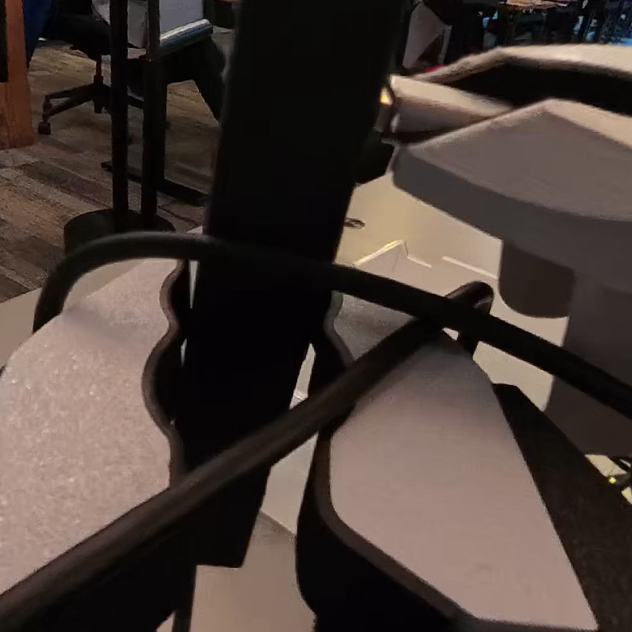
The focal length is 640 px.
How far into the scene is point column 412, row 331, counting from the camera?
[1] 206 millimeters
[2] 103 millimeters
[2]
How far into the scene is point column 105, row 547, counting from the camera?
[1] 65 millimeters
[2] 8 millimeters
[3] 32 millimeters
[4] 16 millimeters
[1]
How far into the scene is point column 33, row 204, counting from the camera?
[1] 592 millimeters
[2] 2357 millimeters
[3] 297 millimeters
[4] 1181 millimeters
[2]
How far into the scene is point column 37, row 436, counting from the camera?
[1] 80 millimeters
[2] 123 millimeters
[1]
How far into the scene is point column 539, row 172, counting from the camera?
[1] 90 millimeters
[2] 24 millimeters
[3] 46 millimeters
[4] 175 millimeters
[1]
How far into the scene is point column 522, row 89, counting from the camera?
[1] 48 millimeters
[2] 113 millimeters
[3] 73 millimeters
[4] 31 millimeters
[2]
